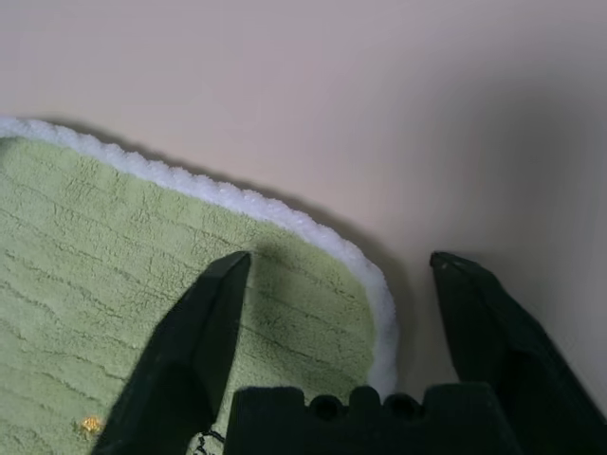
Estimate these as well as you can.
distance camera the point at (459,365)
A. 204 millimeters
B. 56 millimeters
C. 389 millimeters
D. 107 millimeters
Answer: D
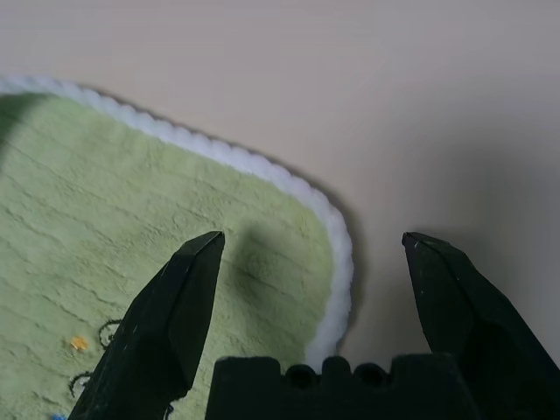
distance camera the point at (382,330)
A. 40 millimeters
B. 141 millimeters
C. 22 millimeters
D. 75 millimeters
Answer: B
